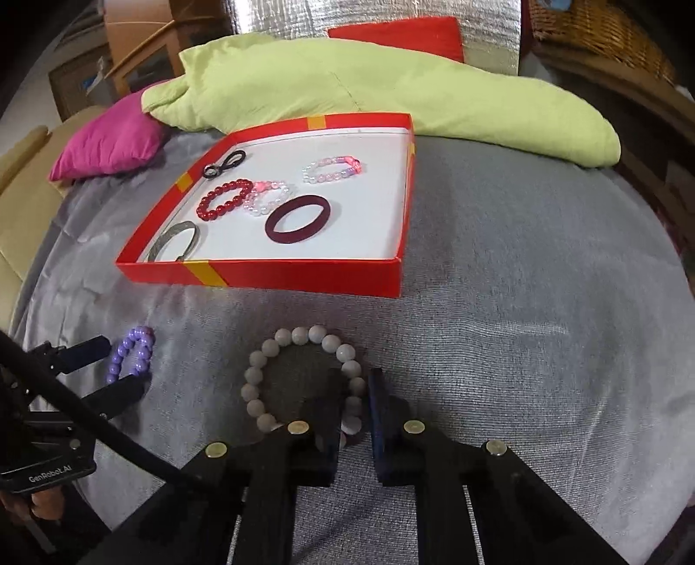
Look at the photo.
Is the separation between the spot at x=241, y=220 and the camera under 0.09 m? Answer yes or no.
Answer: No
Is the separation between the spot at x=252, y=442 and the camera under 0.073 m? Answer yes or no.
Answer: No
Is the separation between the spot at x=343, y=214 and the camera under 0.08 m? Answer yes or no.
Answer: No
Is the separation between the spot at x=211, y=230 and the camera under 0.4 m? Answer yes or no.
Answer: Yes
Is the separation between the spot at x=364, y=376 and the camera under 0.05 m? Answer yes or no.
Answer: No
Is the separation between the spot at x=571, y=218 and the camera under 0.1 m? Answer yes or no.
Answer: No
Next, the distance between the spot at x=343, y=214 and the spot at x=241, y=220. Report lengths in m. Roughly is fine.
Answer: About 0.09 m apart.
